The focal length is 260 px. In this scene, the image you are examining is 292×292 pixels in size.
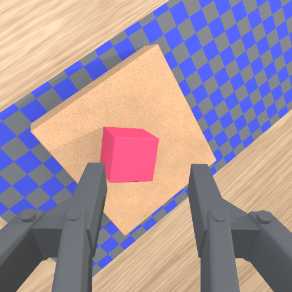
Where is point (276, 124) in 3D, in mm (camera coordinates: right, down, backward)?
(208, -34, -407)

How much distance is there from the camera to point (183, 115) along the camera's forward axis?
11.49 inches

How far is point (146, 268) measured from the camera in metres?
0.386

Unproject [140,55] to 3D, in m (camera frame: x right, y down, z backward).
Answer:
(-0.005, -0.089, -0.255)

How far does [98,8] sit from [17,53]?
92 millimetres

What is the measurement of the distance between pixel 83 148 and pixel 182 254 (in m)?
0.257

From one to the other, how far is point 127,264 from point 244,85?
305mm

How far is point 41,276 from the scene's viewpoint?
12.73 inches

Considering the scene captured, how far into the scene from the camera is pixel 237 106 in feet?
1.198

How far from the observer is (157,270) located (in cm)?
39.7

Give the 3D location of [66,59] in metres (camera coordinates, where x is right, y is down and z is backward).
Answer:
(-0.081, -0.088, -0.265)

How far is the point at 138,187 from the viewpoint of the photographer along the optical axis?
296 millimetres

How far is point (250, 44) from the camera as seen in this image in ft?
1.131

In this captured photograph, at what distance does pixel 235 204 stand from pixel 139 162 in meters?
0.254

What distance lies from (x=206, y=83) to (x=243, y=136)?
0.110 m

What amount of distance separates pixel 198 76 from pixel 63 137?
185mm

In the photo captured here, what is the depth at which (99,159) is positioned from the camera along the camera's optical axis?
0.880ft

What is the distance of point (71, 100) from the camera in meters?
0.257
